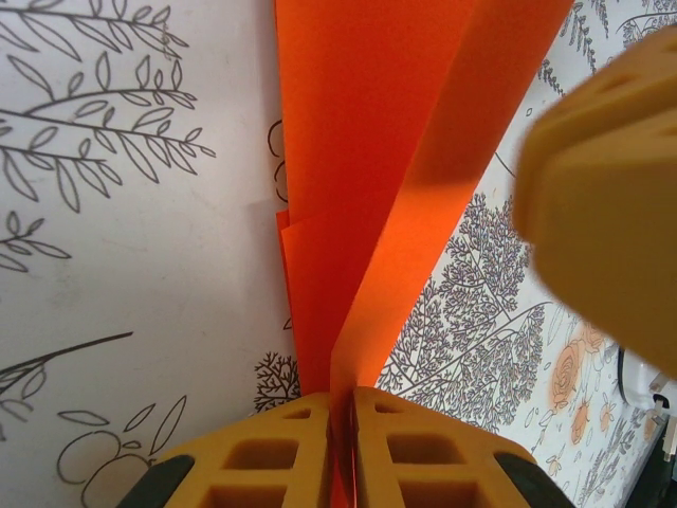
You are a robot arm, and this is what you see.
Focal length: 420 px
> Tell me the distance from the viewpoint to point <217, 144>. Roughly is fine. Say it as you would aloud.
seven centimetres
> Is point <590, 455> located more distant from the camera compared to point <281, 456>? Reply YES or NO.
YES
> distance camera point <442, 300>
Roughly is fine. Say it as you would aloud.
twelve centimetres
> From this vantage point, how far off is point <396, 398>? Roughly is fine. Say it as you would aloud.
eight centimetres
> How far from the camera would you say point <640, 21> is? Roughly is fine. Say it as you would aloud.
nineteen centimetres
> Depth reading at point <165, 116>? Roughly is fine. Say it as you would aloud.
seven centimetres
